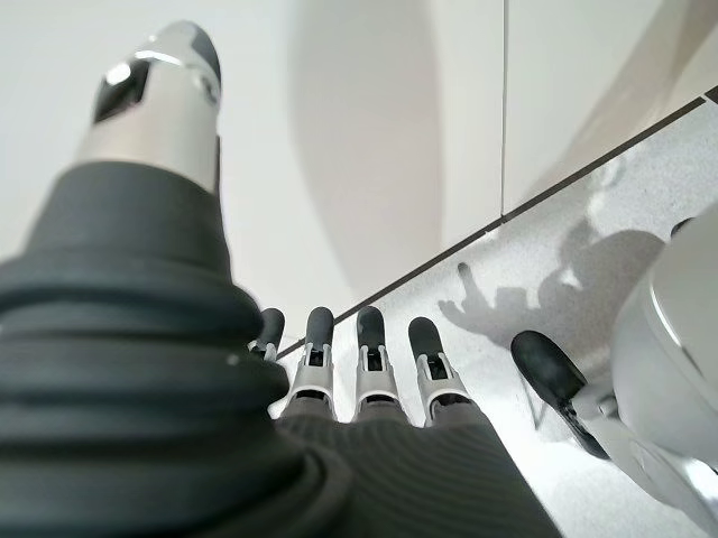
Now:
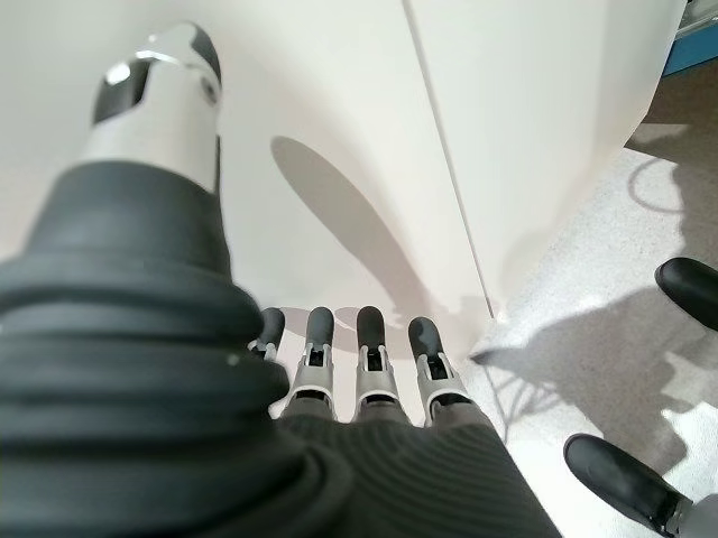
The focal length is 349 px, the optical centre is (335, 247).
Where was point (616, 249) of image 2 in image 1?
[650, 195]
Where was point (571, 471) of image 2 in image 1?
[511, 353]
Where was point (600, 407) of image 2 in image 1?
[560, 316]
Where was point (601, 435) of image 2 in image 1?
[550, 336]
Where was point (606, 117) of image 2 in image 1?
[694, 39]
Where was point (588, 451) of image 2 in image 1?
[532, 342]
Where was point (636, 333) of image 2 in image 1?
[626, 270]
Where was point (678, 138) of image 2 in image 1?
out of view
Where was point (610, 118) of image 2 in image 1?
[700, 44]
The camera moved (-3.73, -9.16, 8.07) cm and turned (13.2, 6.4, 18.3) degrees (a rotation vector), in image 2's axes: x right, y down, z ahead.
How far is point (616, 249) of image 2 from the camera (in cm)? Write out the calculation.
In image 1: (650, 195)
Lens distortion: too large to triangulate
Estimated depth ≈ 57.7 cm
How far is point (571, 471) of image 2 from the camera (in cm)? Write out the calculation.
In image 1: (511, 353)
Lens distortion: too large to triangulate
Estimated depth ≈ 49.5 cm
